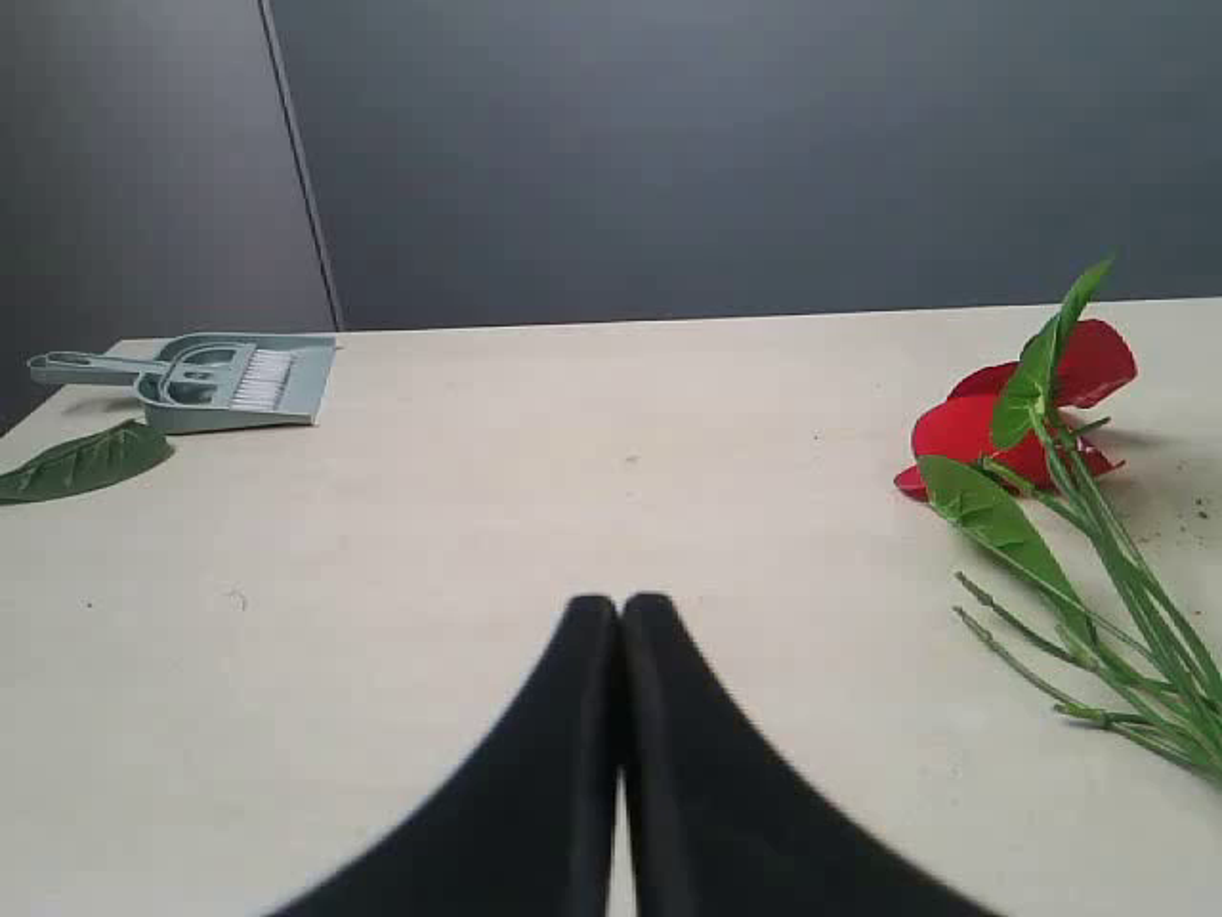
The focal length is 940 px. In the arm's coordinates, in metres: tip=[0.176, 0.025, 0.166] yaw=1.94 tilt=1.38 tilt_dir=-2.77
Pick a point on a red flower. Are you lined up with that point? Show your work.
Red flower: at (1096, 363)
Spot straight below the gripper: below the image
Gap right in the image ≈ 0.238 m
Gap up in the image ≈ 0.329 m
Image right, in the arm's axes = (cos(yaw), sin(yaw)) = (cos(1.94), sin(1.94)) = (-0.361, 0.933)
Image up, in the arm's axes = (-sin(yaw), cos(yaw)) = (-0.933, -0.361)
Move = gap right × image right + gap up × image up = 0.238 × (-0.361, 0.933) + 0.329 × (-0.933, -0.361) = (-0.393, 0.103) m
New position = tip + move = (0.176, 0.025) + (-0.393, 0.103) = (-0.217, 0.128) m
Length of the move = √((-0.393)² + 0.103²) = 0.406 m
Lined up (within 0.02 m)? 0.406 ≥ 0.02, so no
